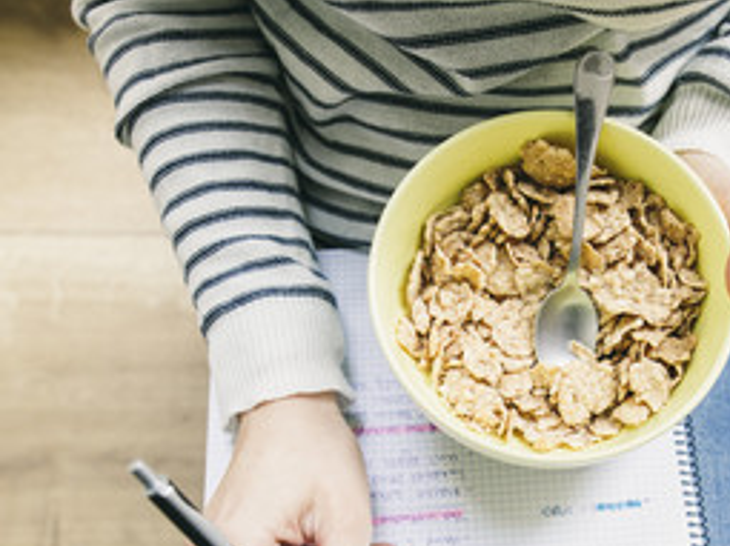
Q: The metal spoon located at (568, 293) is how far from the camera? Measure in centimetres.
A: approximately 48.7 cm
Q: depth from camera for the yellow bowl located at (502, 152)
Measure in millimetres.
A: approximately 498 mm
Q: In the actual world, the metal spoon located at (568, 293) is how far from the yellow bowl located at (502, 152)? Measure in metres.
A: approximately 0.059 m
